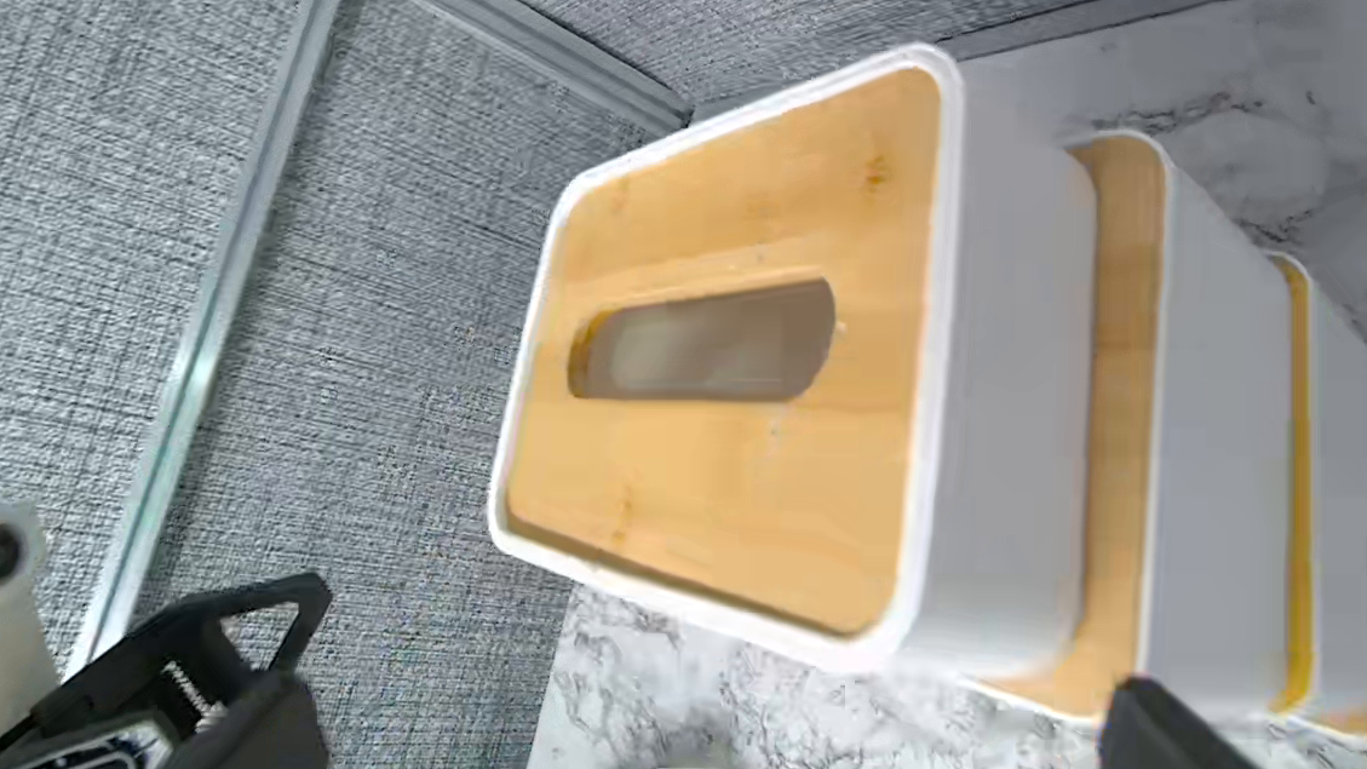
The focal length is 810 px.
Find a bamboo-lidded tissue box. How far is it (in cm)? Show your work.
Position in the image: (796, 426)
Endpoints: (780, 650), (804, 84)
Apparent size = √((804 − 780)² + (650 − 84)²) = 567 px
True size ≈ 12.5 cm
Distance = focal length × true size ÷ apparent size = 810 × 12.5 ÷ 567 = 17.9 cm
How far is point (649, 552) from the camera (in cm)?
20.2
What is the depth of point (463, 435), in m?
0.85
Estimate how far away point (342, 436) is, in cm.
77.9
